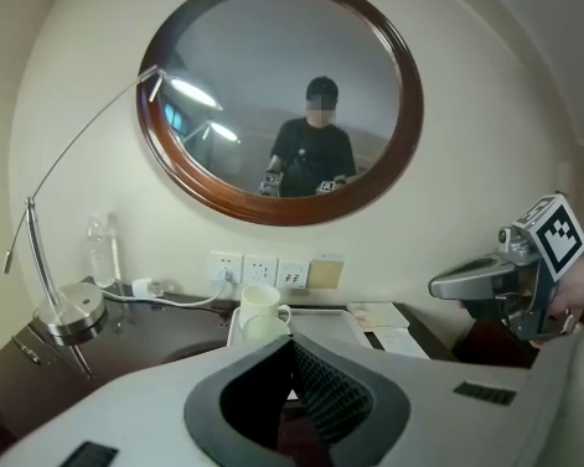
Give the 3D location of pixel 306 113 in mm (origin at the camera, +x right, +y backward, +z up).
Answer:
(37, -425, 303)

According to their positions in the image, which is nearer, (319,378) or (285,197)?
(319,378)

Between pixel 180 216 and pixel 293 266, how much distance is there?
0.339 metres

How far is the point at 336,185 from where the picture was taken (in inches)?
18.74

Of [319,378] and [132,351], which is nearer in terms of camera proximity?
[319,378]

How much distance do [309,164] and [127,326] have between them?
59.5cm

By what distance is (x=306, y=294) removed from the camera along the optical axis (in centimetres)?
55.8

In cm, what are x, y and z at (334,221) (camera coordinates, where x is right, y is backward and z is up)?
(11.8, -51.5, 3.5)

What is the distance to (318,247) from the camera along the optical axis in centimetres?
52.7

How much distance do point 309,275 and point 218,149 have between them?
42.3cm

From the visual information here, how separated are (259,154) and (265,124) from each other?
0.249ft

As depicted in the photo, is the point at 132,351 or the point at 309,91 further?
the point at 309,91

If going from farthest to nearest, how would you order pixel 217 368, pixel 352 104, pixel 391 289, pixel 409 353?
pixel 391 289 → pixel 352 104 → pixel 409 353 → pixel 217 368

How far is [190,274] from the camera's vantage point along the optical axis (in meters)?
0.493

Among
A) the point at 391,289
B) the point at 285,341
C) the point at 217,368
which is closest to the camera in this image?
the point at 217,368

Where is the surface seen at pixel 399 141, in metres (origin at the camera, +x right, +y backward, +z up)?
(0.312, -0.470, 0.268)

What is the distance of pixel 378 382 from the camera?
0.055 meters

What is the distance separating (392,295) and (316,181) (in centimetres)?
49.0

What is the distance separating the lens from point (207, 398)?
1.88 inches

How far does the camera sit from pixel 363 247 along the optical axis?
548 mm

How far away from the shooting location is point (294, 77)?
15.56 inches

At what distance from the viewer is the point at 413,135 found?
0.470m

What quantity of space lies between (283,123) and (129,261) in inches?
23.27
